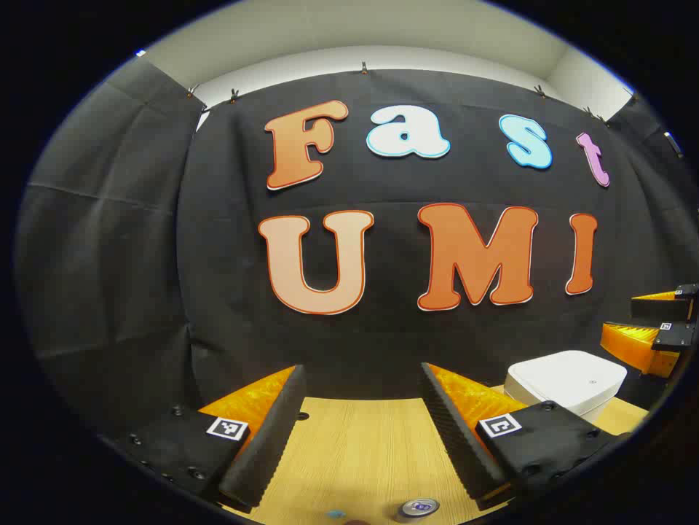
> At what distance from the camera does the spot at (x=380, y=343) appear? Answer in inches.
20.5 inches
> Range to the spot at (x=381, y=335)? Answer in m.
0.519 meters
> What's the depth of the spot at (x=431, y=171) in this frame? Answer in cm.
47.3 centimeters
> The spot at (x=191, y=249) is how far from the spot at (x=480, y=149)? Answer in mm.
794 millimeters
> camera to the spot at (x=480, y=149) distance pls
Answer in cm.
46.2 centimeters
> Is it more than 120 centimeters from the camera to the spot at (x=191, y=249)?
no
